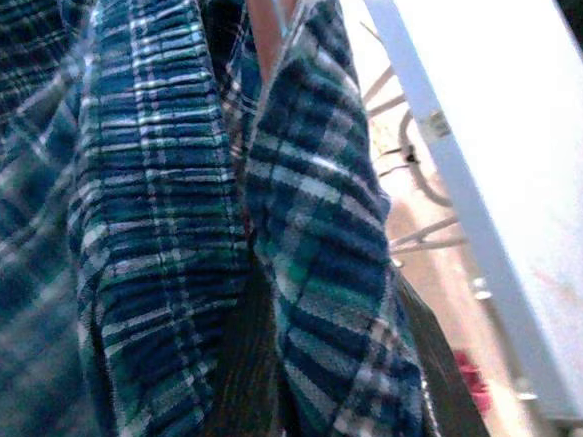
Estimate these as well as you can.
Measured from the camera, the closer of the shorts located at 165,228 and the spot at pixel 26,234 is the shorts located at 165,228.
The spot at pixel 564,303 is at a depth of 20.4 inches.
The shorts located at 165,228 lies at a distance from the spot at pixel 146,264 of about 0.3 inches.
The distance separating the spot at pixel 202,96 and the spot at pixel 495,186 is roughly 19.2 inches.
Going straight from the spot at pixel 564,303 to the spot at pixel 275,312 covers 22.9 inches.
Looking through the camera, the spot at pixel 31,160 is about 4.5 inches away.
